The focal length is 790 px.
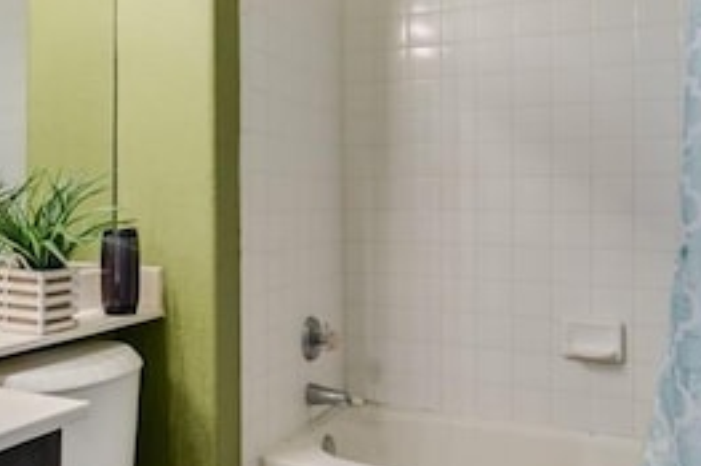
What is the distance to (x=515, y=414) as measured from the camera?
257 centimetres

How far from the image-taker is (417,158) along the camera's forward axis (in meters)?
2.63

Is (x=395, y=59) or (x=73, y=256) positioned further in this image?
(x=395, y=59)

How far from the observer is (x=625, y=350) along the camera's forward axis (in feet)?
8.14

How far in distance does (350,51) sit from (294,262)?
0.79 meters

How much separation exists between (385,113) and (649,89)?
0.75 meters

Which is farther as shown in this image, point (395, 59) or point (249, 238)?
point (395, 59)

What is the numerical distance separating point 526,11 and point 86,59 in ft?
4.42

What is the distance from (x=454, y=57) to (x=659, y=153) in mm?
634

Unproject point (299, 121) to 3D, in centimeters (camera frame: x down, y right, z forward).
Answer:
(-34, -16, 235)

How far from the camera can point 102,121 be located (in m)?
1.90

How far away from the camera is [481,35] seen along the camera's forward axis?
2553 millimetres

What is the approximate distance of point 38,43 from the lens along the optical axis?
179cm

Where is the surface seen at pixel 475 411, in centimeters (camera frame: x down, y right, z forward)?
(54, 36, 261)

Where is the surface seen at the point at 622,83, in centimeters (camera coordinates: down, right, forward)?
(-43, 74, 244)

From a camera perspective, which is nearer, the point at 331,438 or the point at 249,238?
the point at 249,238

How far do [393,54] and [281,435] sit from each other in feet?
4.11

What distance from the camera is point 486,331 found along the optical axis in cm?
260

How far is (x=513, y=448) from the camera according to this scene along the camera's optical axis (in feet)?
8.34

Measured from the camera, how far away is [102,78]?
1893 millimetres

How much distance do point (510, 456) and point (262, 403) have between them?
32.3 inches

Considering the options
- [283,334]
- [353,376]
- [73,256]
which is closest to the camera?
[73,256]

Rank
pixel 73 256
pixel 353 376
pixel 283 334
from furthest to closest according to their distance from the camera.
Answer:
1. pixel 353 376
2. pixel 283 334
3. pixel 73 256
